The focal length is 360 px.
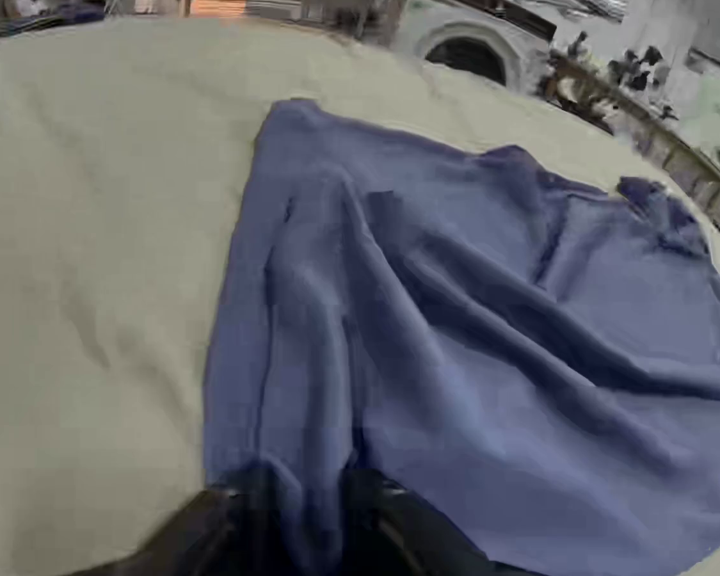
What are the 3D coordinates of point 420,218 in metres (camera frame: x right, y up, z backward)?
(0.037, 0.041, -0.215)

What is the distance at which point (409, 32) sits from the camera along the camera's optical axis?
3.709ft

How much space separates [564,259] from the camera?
0.253m

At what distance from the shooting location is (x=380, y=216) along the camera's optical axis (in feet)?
0.688

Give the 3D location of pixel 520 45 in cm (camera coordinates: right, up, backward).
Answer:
(64.9, 92.3, -113.8)

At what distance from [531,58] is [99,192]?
1.568m

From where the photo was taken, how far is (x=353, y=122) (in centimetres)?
27.7

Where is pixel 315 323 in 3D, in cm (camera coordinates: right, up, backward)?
(-1.9, -1.5, -15.6)

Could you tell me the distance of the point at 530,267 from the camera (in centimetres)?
24.1

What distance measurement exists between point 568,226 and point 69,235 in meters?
0.341

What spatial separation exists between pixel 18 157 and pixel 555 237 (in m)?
0.386

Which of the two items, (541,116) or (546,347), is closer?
(546,347)

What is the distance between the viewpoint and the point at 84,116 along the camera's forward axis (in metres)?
0.194

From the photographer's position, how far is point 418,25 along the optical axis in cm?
110.9

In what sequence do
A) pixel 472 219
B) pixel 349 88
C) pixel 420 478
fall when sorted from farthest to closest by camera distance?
1. pixel 349 88
2. pixel 472 219
3. pixel 420 478

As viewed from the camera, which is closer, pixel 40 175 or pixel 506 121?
pixel 40 175

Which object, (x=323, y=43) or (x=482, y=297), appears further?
(x=323, y=43)

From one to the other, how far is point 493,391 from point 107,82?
15.33 inches

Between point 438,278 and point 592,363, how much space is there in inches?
4.61

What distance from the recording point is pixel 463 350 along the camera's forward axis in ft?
0.605

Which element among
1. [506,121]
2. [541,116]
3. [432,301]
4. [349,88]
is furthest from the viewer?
[541,116]

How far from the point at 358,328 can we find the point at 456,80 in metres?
0.626

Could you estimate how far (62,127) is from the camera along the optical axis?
0.179m
